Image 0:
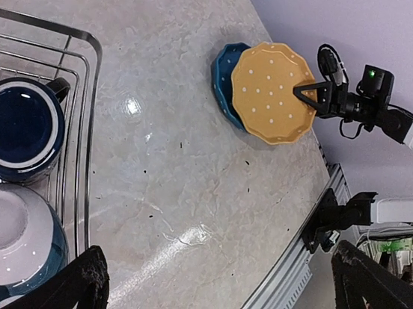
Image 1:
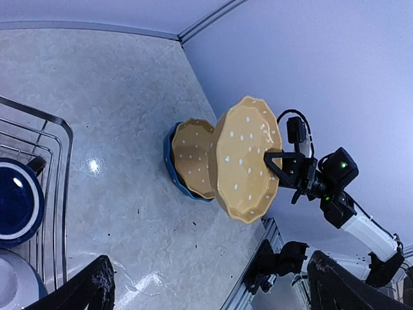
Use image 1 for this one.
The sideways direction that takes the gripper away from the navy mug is right.
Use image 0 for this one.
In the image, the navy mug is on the left.
